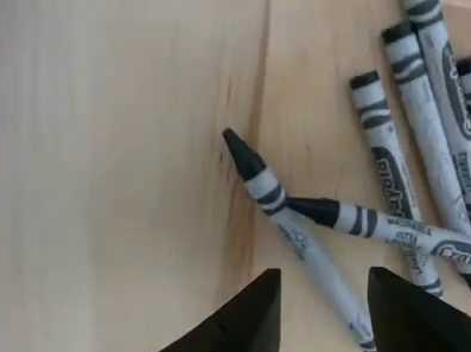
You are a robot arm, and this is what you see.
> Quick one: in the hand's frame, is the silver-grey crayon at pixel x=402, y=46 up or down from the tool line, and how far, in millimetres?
Up by 62 millimetres.
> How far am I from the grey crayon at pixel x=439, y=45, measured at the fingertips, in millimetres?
71 millimetres.
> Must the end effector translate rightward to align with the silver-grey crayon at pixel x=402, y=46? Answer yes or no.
Yes.
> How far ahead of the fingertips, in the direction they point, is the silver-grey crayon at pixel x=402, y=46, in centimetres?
1.6 centimetres.
